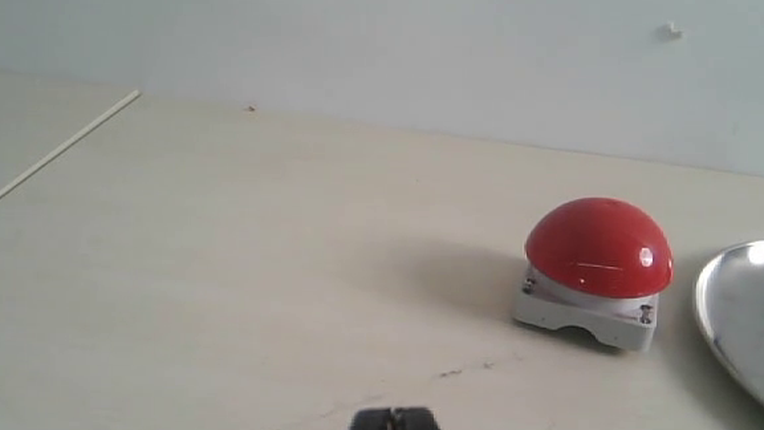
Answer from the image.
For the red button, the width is 8.8 cm.
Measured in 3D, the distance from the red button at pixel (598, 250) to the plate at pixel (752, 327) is 13.4 cm.
